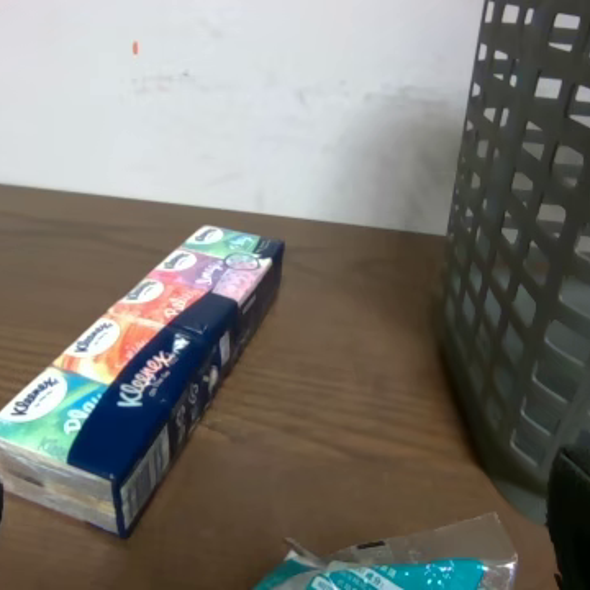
### Suppose someone pokes the pale green packet near (x=461, y=556) so it slides left in the picture; does it go away from the centre or toward the centre of the frame?
toward the centre

### Dragging the tissue box near (x=89, y=433) to the left in the image: toward the centre or away from the centre?
away from the centre

### From the camera's view, to which side is the pale green packet near (x=461, y=556) displaced from the gripper, left or right?
right

